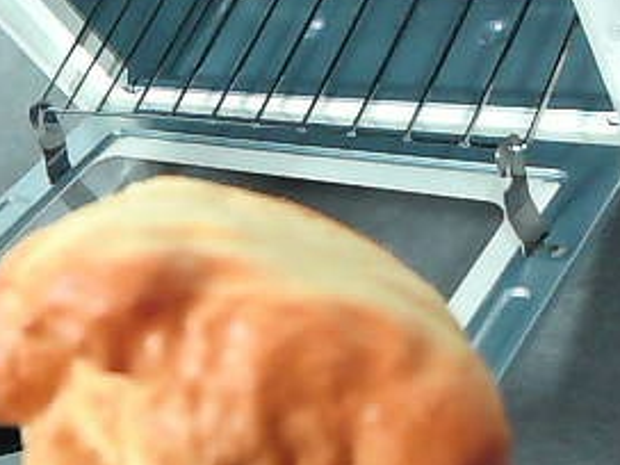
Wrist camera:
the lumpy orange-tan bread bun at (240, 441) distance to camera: 78 millimetres.
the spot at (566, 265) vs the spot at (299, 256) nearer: The spot at (299, 256).
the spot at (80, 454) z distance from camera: 81 millimetres.
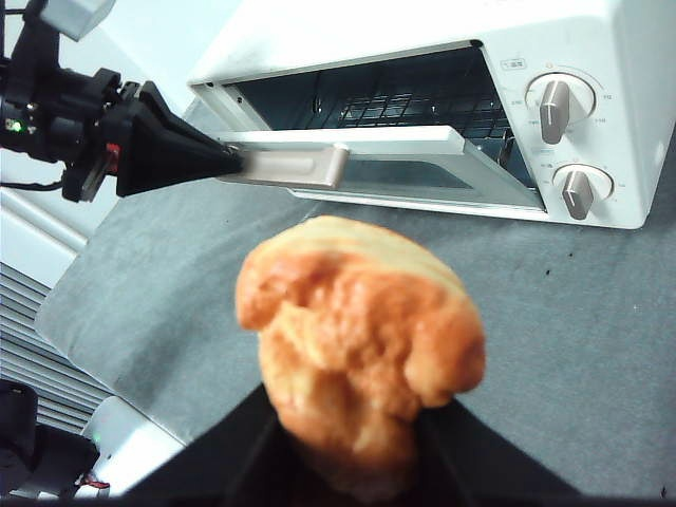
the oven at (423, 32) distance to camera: 275 millimetres.
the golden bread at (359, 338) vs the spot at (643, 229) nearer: The golden bread at (359, 338).
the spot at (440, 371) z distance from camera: 79 millimetres.
